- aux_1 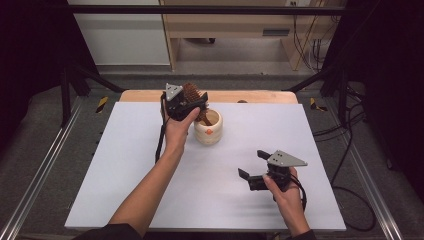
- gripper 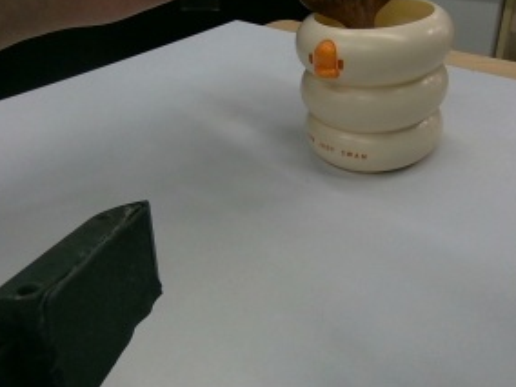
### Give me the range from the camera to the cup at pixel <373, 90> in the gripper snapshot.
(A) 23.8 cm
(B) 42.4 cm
(A) 23.8 cm

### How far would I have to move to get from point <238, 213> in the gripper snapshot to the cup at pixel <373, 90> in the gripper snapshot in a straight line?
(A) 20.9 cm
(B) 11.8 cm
(B) 11.8 cm

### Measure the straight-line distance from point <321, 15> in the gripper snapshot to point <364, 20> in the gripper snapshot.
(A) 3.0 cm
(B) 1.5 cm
(A) 3.0 cm

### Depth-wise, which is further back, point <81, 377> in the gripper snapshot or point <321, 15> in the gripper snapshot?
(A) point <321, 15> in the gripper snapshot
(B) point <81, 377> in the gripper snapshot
(A) point <321, 15> in the gripper snapshot

